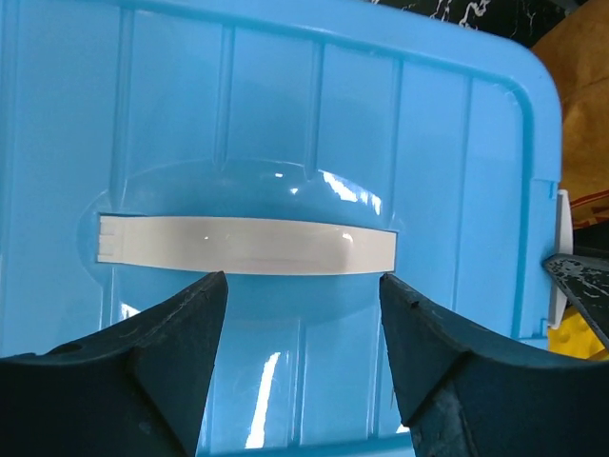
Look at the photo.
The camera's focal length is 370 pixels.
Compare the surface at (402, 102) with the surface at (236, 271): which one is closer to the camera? the surface at (236, 271)
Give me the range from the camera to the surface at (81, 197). 0.151 m
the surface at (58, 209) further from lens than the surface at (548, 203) no
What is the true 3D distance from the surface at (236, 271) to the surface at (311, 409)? 0.077 m
